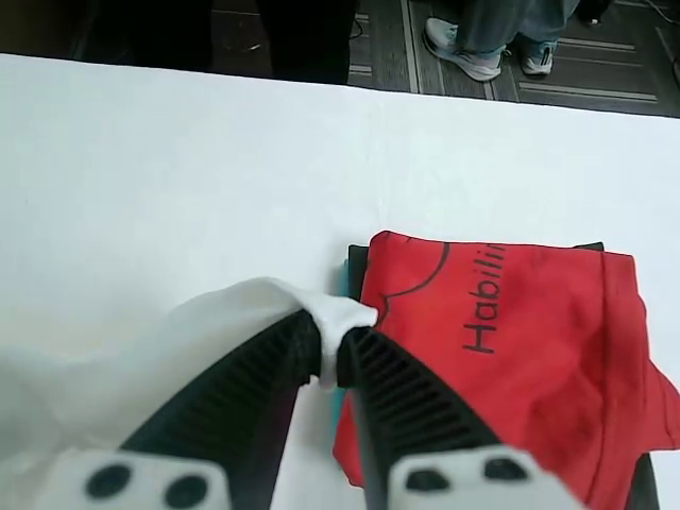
Prompt: Could you estimate how far pixel (451, 203) is from the camera? Tell me briefly.
Response: Looks like 38.2 centimeters.

Prompt: Could you work out the distance between pixel (539, 112) and pixel (405, 282)? Answer in a sentence.
Response: That's roughly 25.2 centimeters.

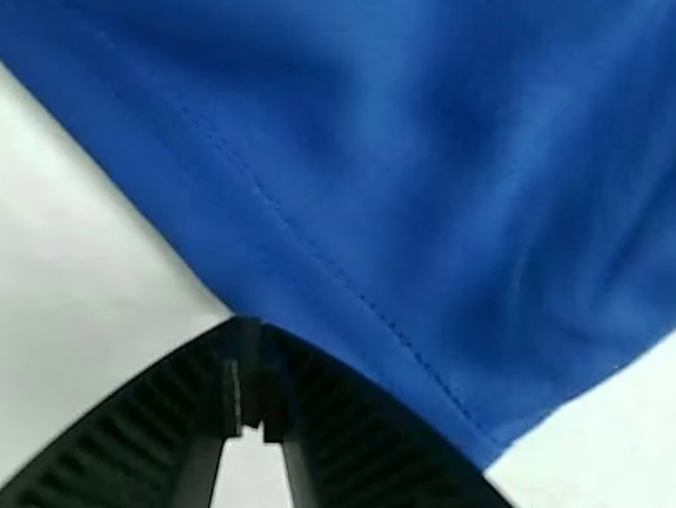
Prompt: Could you estimate how far pixel (383, 165) is from the camera? Tell me briefly.
Response: Looks like 12.5 centimeters.

Prompt: Could you work out the distance between pixel (24, 347) and pixel (352, 124)? Answer in a sentence.
Response: That's roughly 8.0 centimeters.

